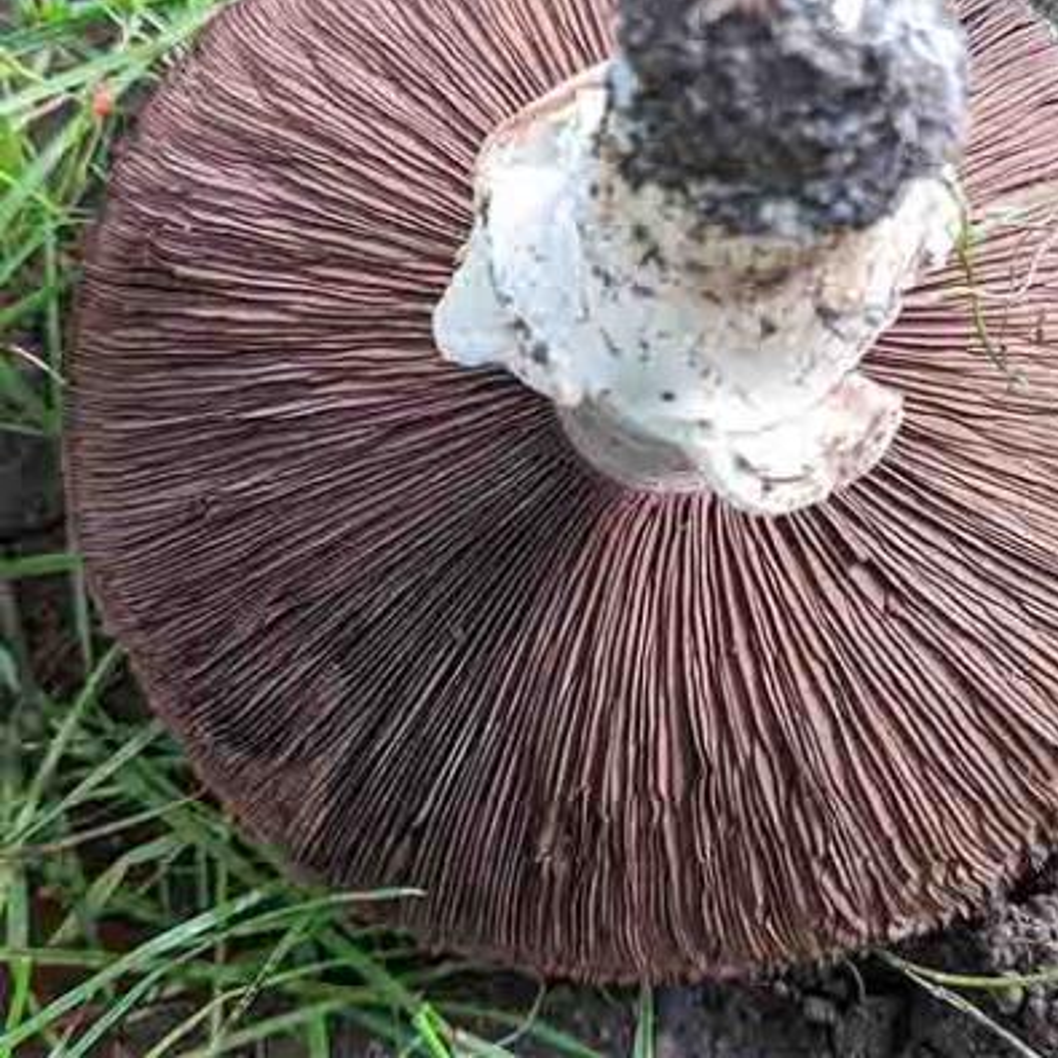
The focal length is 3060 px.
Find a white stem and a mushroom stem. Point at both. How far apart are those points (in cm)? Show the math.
White stem: at (681, 312), depth ≈ 28.9 cm
Mushroom stem: at (729, 199), depth ≈ 27.5 cm
Difference in the image plane ≈ 1.0 cm
Depth difference = 28.9 - 27.5 = 1.4 cm
Total distance = √(difference in the image plane² + depth difference²) = √(1.0² + 1.4²) = 1.7 cm
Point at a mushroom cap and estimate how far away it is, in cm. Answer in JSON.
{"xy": [585, 598], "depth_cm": 33.3}
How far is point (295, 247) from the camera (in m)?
0.339
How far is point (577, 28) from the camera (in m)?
0.344
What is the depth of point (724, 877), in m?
0.341
